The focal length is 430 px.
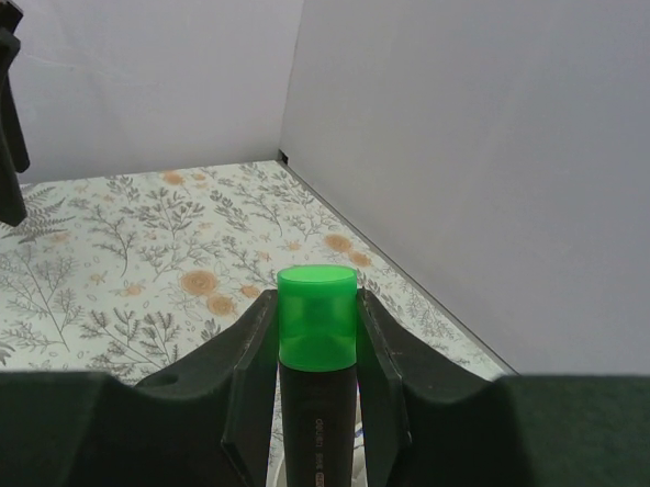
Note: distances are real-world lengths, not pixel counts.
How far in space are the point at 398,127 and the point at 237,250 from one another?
26.5 centimetres

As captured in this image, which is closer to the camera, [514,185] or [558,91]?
[558,91]

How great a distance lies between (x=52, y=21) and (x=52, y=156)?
170 millimetres

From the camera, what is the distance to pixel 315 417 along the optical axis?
0.444ft

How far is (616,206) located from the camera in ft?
1.290

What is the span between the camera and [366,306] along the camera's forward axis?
0.123 meters

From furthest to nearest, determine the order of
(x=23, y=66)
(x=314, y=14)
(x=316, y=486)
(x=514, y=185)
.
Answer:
(x=314, y=14) → (x=23, y=66) → (x=514, y=185) → (x=316, y=486)

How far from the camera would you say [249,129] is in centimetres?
74.1

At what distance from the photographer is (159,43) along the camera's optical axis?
0.577 metres

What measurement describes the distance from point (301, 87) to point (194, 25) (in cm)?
19.3

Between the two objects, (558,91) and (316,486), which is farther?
(558,91)

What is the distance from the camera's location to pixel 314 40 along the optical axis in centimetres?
67.1

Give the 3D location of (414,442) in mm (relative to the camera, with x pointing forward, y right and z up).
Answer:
(51, 11, -24)

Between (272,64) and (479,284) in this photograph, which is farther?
(272,64)

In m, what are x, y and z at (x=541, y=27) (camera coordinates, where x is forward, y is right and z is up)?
(0.413, 0.209, 0.208)

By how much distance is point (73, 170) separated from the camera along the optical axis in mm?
601

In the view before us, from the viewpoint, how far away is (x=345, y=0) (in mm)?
604

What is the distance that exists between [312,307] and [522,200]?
15.76 inches

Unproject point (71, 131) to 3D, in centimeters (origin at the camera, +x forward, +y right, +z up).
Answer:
(57.3, -34.0, 15.1)

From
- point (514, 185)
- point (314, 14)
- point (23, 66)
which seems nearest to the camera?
point (514, 185)

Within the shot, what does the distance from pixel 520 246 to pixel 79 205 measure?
52.2cm

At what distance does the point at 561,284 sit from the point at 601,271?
4.1 cm

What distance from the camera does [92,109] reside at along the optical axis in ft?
1.882
